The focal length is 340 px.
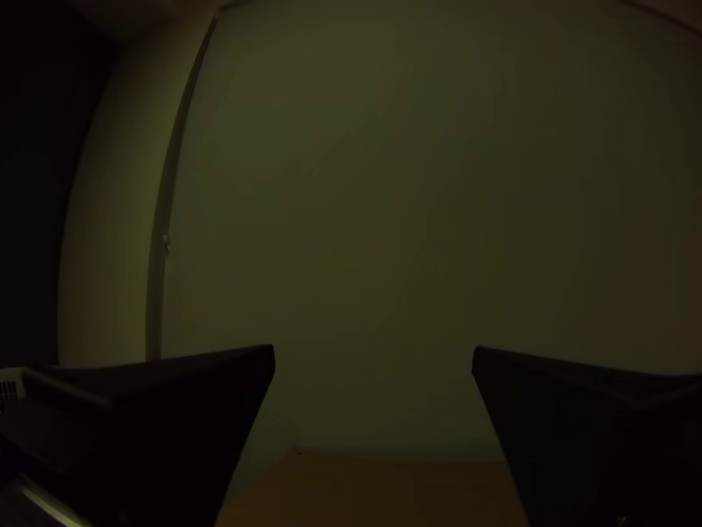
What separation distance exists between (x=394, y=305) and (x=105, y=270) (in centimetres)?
77.6

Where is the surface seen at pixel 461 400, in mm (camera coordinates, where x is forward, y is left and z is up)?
(537, -192, -242)

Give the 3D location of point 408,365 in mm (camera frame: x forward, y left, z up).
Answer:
(567, -98, -179)

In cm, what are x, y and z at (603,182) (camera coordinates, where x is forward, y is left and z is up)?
(52.4, -50.1, 16.5)

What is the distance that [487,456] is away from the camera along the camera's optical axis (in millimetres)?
510

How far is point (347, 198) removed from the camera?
0.63 metres

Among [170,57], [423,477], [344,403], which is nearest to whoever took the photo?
[423,477]

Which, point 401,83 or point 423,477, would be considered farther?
point 401,83

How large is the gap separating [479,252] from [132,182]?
0.87 m

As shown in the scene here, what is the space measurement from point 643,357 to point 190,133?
1.15 m

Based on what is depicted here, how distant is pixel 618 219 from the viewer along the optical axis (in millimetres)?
509

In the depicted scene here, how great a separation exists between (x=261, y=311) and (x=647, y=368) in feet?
2.62

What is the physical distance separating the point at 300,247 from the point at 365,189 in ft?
0.53

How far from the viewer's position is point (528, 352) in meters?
0.52

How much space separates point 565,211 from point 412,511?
566 millimetres

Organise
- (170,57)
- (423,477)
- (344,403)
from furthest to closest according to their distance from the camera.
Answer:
(170,57)
(344,403)
(423,477)

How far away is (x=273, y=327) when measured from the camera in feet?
2.07

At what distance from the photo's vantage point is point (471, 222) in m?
0.58

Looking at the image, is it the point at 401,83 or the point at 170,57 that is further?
the point at 170,57

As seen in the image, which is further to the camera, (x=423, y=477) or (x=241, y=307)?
(x=241, y=307)

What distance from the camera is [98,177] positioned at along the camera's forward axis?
0.81m

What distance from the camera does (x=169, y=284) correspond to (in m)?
0.70

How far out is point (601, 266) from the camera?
1.669 ft
